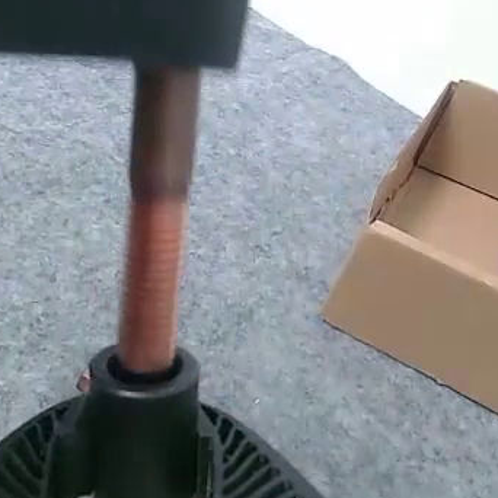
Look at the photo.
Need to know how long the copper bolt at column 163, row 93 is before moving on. 5.0 cm
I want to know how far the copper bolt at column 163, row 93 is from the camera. 10.0 cm
